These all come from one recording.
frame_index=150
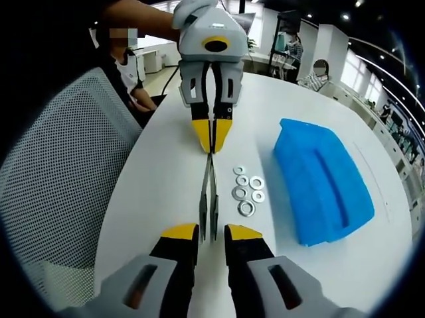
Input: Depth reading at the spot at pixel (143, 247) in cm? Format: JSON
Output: {"answer_cm": 10.7}
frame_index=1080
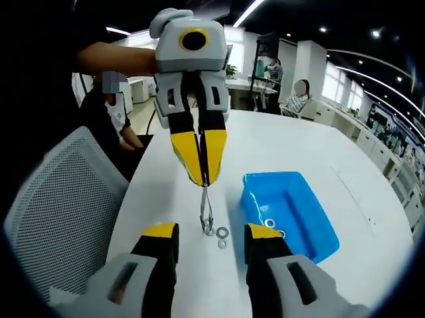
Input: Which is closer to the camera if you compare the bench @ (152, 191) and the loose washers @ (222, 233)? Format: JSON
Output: {"answer": "loose washers"}
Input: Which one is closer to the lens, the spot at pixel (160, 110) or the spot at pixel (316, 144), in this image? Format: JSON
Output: {"answer": "spot at pixel (160, 110)"}
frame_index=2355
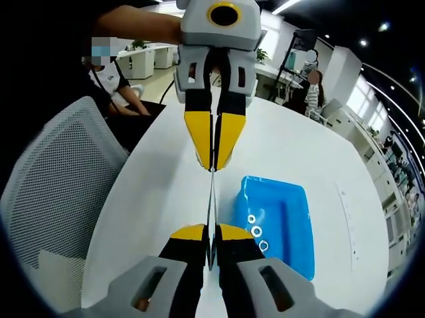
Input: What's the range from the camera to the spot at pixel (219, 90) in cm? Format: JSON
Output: {"answer_cm": 56.6}
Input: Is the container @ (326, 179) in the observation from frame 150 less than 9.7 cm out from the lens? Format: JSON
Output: {"answer": false}
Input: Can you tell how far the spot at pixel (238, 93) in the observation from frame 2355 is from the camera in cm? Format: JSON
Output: {"answer_cm": 11.3}
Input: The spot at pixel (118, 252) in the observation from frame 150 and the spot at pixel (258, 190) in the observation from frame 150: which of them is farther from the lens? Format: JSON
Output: {"answer": "spot at pixel (258, 190) in the observation from frame 150"}
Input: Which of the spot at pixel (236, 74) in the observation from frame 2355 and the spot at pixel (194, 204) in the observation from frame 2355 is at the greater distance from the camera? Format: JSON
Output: {"answer": "spot at pixel (194, 204) in the observation from frame 2355"}
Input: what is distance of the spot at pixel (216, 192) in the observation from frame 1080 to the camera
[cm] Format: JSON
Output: {"answer_cm": 25.7}
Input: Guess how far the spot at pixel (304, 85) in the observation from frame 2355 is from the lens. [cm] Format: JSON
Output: {"answer_cm": 169.2}
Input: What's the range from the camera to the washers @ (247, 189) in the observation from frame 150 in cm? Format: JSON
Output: {"answer_cm": 16.0}
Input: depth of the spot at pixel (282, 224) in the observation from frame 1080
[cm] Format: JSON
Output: {"answer_cm": 20.1}
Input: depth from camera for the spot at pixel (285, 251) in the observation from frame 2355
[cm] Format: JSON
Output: {"answer_cm": 18.0}
